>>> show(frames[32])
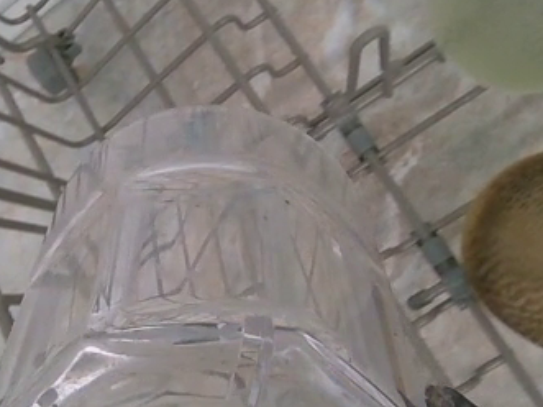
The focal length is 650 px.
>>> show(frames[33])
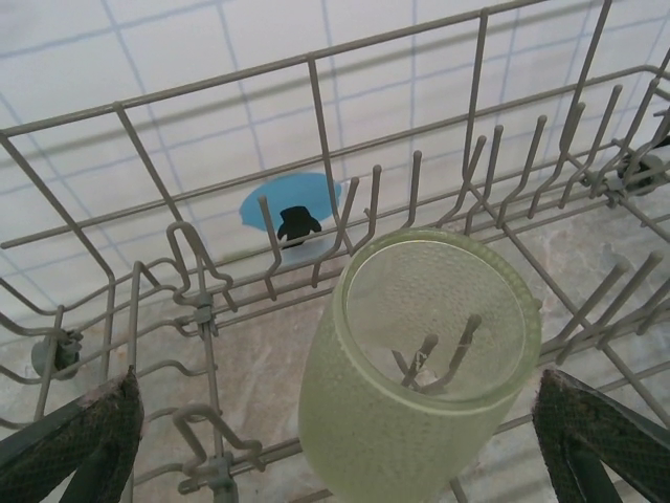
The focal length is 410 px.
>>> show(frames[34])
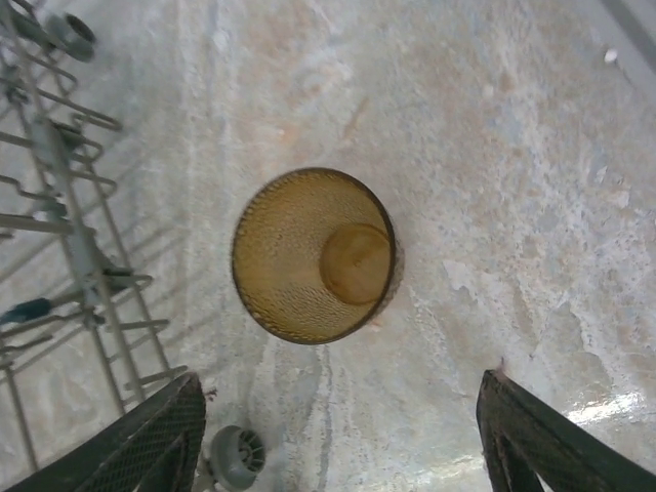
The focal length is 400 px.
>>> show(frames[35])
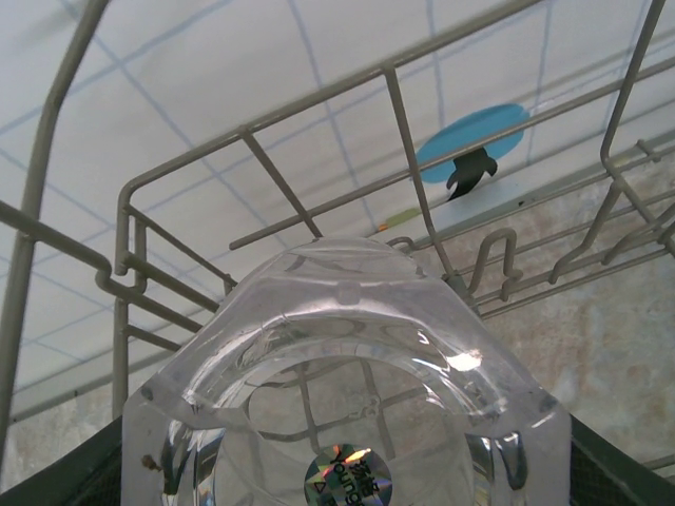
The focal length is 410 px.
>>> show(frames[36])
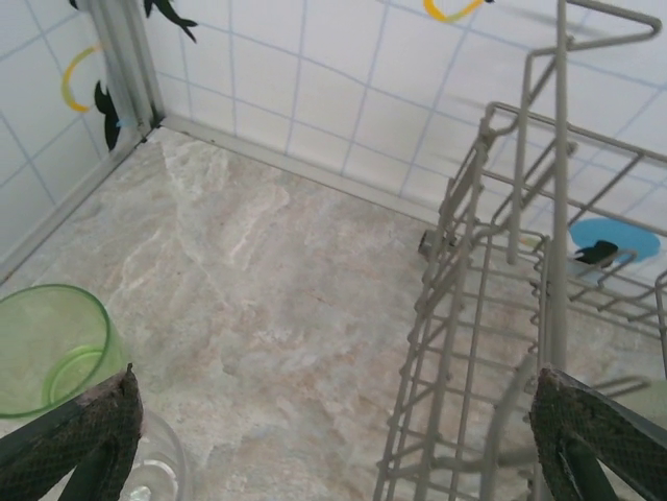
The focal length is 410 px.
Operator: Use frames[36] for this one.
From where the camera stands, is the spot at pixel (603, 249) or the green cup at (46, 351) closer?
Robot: The green cup at (46, 351).
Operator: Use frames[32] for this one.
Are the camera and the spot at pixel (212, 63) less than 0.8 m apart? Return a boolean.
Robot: True
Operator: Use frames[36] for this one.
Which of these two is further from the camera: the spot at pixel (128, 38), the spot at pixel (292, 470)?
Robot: The spot at pixel (128, 38).
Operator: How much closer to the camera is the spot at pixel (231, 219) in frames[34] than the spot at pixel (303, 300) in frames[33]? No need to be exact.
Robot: 0.05 m.
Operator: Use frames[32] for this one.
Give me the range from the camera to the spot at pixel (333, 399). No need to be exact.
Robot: Roughly 0.08 m.
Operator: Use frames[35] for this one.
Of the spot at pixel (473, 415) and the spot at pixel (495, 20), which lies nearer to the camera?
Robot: The spot at pixel (473, 415).
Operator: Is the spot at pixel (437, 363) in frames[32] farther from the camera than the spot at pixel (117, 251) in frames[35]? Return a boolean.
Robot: True
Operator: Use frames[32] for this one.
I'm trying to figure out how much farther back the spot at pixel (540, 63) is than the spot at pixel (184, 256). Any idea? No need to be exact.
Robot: Roughly 0.14 m.
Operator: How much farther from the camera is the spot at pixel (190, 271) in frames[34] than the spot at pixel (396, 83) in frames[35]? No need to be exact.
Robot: 0.05 m.
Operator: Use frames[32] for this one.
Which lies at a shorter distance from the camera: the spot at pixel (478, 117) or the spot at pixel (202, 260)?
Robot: The spot at pixel (202, 260).
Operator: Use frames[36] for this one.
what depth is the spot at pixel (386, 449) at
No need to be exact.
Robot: Roughly 0.32 m.
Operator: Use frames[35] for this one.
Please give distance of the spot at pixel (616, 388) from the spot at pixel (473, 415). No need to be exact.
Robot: Roughly 0.20 m.
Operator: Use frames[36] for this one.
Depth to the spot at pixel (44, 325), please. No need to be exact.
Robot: Roughly 0.29 m.
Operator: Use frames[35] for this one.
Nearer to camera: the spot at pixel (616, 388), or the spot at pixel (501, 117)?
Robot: The spot at pixel (616, 388).
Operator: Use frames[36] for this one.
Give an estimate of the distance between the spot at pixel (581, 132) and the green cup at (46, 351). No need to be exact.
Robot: Roughly 0.46 m.
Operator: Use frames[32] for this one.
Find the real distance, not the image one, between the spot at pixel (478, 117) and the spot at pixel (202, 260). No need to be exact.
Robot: Roughly 0.26 m.
